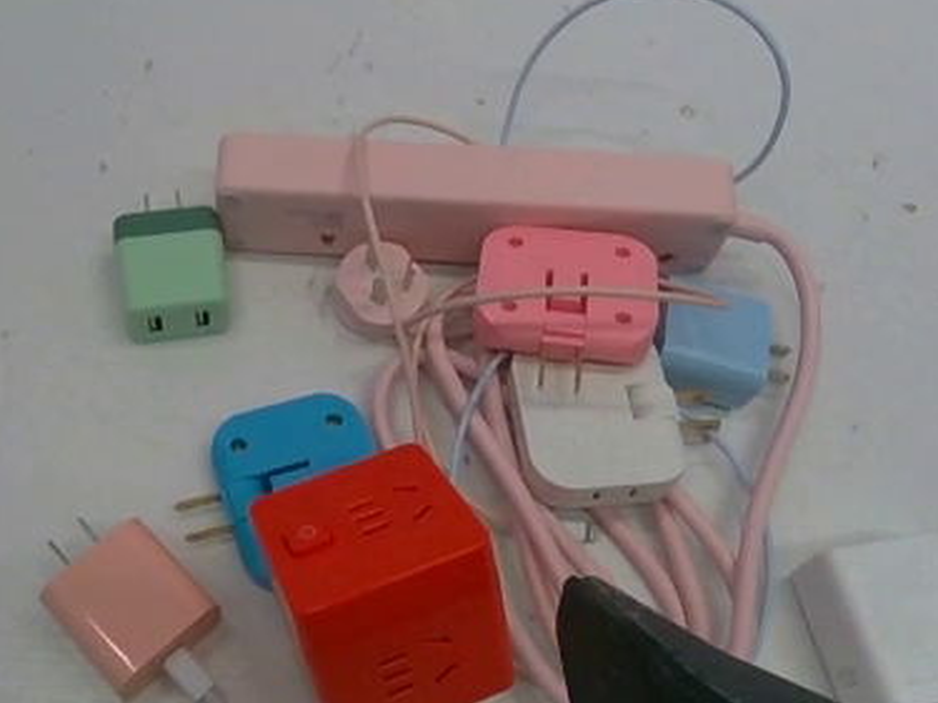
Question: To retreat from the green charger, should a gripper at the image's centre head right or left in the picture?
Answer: right

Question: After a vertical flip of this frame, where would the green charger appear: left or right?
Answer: left

